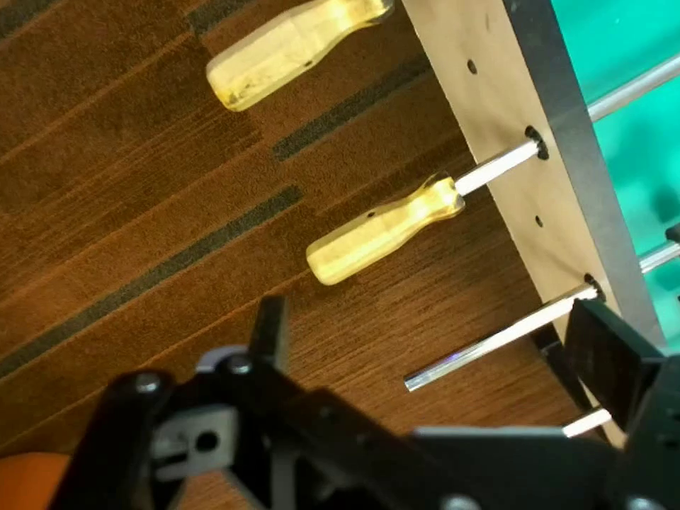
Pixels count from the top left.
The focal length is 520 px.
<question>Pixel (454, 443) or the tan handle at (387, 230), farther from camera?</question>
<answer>The tan handle at (387, 230)</answer>
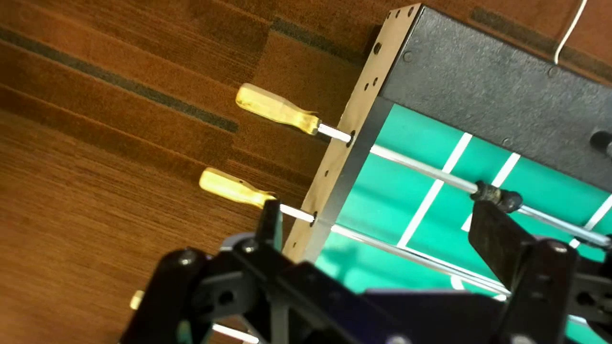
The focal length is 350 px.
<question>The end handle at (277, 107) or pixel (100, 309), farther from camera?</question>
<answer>Pixel (100, 309)</answer>
